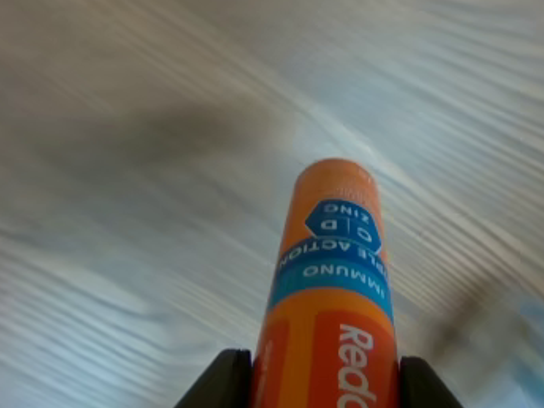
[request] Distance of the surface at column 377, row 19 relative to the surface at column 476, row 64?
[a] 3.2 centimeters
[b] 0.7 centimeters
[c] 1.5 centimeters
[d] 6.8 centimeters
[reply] d
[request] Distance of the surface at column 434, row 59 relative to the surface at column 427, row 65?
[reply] 0.5 centimeters
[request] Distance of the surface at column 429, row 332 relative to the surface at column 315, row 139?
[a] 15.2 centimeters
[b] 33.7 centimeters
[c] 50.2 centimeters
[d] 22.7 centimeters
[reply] a
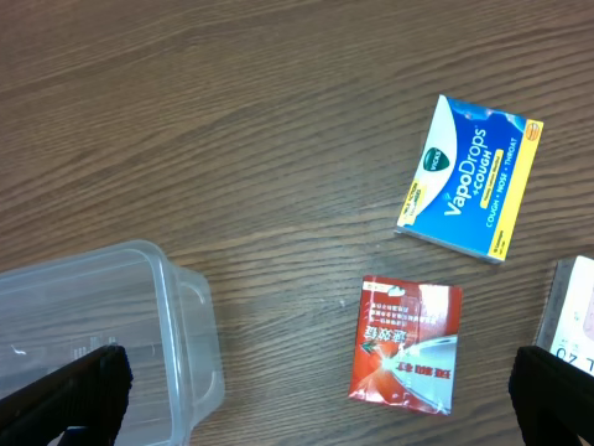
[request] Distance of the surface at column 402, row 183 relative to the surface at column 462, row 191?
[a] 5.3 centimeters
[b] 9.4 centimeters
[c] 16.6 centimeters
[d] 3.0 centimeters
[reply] a
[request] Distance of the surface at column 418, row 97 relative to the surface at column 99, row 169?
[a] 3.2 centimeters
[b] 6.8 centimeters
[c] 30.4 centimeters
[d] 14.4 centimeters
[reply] c
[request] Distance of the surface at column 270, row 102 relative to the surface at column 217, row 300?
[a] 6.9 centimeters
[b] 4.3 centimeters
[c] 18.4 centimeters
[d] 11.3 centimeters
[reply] c
